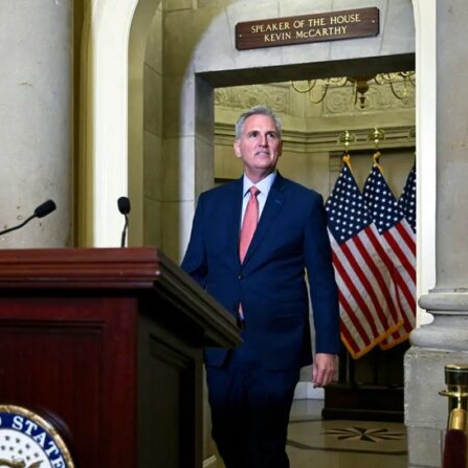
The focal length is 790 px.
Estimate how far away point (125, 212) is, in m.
1.880
